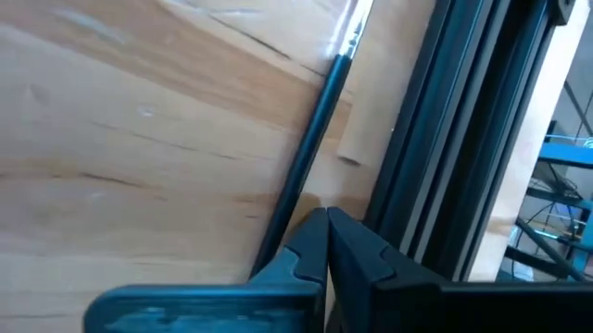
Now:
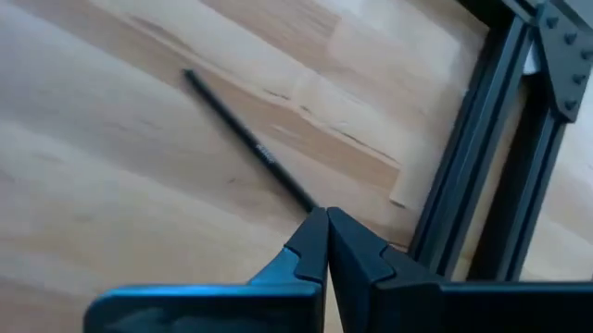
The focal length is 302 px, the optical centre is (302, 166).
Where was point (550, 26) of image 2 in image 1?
out of view
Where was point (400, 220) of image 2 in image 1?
[354, 182]
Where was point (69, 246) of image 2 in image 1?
out of view
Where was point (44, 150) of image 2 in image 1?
out of view
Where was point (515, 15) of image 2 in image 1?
out of view
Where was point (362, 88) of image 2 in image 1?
out of view
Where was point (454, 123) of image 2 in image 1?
[428, 22]
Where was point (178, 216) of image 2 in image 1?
out of view
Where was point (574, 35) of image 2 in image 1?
out of view
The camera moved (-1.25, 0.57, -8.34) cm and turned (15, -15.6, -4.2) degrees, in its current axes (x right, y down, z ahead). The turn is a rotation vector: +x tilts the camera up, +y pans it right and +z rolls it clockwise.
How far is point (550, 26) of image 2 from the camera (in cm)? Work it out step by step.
Same point in image 1: out of view, so can't triangulate
Estimated depth ≈ 19.6 cm
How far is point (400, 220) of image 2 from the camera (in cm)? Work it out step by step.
Same point in image 1: (354, 182)
Lens distortion: small
Corrected for the turn = (354, 182) rotated by (-15, 15.6, 4.2) degrees = (447, 278)
Parallax in y = 278 - 220 = 58 px
Pixels from centre = 278 - 166 = 112 px
Depth = (focal length * move down - pixels from centre * move ahead) / parallax = (302 * 0.57 - 112 * (-8.34)) / 58 = (172.14 - (-934.08)) / 58 = 1106.22 / 58 = 19.1 cm
